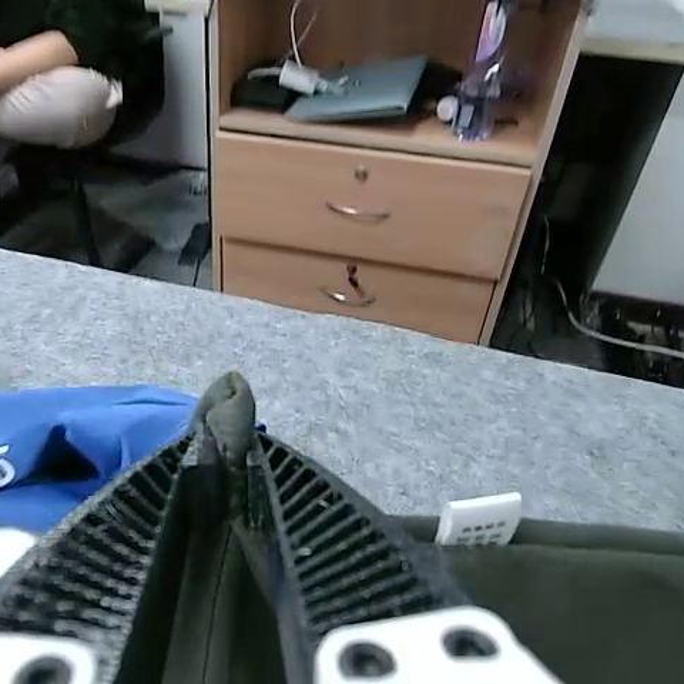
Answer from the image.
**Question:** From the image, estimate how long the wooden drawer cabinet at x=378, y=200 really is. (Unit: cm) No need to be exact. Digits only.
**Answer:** 48

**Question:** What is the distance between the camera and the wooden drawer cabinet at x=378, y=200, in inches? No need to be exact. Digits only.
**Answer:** 41

